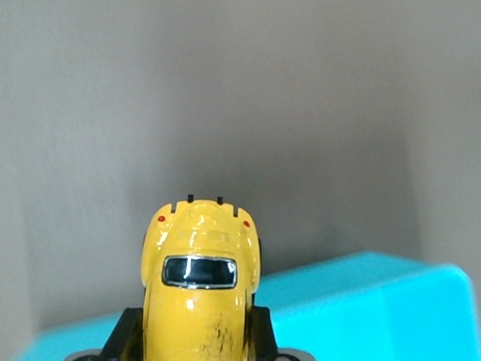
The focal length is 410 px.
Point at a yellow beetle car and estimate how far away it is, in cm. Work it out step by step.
Pixel: (201, 256)
Endpoints: (144, 308), (249, 311)
Span in the image = √((249 - 144)² + (311 - 308)²) = 105 px
Actual span ≈ 3.8 cm
Distance from the camera = focal length · actual span / span in the image = 410 · 3.8 / 105 = 14.8 cm
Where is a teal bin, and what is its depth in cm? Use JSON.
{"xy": [397, 315], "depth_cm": 35.8}
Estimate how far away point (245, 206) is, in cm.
34.2
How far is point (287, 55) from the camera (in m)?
0.348
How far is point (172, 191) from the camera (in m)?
0.332
